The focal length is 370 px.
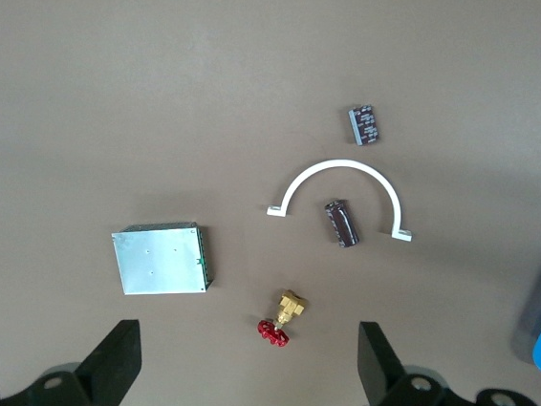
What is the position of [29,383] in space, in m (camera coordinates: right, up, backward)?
(-0.438, -0.328, -0.670)

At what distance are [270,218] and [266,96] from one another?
0.172 m

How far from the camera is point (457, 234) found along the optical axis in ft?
1.675

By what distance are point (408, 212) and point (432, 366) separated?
9.75 inches

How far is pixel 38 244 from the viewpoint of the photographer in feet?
1.971

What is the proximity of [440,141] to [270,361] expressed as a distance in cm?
42.0

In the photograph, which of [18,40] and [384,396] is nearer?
[384,396]

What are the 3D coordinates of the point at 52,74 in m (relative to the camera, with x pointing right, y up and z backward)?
(-0.316, 0.185, -0.533)

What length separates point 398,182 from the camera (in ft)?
1.657

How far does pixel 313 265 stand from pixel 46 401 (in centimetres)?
47.0

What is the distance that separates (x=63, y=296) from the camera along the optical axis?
24.34 inches

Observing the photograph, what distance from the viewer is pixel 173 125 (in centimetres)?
52.7

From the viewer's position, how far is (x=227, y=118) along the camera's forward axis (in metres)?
0.515

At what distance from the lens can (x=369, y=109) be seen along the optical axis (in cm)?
46.6

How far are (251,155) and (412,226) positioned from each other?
0.246m

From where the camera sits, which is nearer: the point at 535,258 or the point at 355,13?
the point at 355,13

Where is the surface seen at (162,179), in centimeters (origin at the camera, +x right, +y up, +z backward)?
(-16.0, 3.5, -54.8)

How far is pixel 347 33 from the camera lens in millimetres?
470

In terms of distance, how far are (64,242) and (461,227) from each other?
0.602 meters

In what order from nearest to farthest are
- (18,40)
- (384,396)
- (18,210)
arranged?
(384,396) < (18,40) < (18,210)

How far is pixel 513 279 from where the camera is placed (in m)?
0.514

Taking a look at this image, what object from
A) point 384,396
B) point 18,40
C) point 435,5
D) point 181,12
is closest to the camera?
point 384,396

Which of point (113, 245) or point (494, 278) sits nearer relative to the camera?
point (494, 278)
